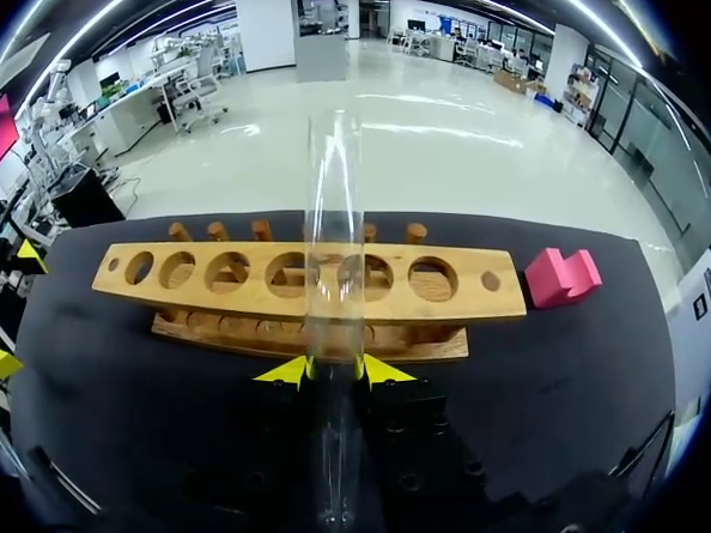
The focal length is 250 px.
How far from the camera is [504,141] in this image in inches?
81.40

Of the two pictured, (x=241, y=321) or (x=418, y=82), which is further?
(x=418, y=82)

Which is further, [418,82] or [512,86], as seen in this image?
[512,86]

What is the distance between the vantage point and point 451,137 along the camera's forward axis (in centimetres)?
197.9

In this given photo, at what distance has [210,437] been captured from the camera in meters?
0.120

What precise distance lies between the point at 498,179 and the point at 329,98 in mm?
1928

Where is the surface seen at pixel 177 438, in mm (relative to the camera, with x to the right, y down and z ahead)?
(-123, 123, 114)

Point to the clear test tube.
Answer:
(335, 226)

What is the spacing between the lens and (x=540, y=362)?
15.8 centimetres

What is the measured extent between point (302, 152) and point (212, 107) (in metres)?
1.824

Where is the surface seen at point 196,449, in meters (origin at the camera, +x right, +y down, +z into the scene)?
(-0.106, 0.126, 0.113)

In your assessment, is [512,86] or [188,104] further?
[512,86]

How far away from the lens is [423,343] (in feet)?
0.519

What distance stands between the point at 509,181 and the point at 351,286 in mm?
2128

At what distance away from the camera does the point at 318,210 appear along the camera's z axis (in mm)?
85

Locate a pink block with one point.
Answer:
(561, 278)

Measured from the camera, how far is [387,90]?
256.2 centimetres

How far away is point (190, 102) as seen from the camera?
71.73 inches

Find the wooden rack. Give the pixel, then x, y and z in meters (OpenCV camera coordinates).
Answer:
(245, 301), at (-0.043, 0.014, 0.094)

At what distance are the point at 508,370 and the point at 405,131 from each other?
7.281 ft
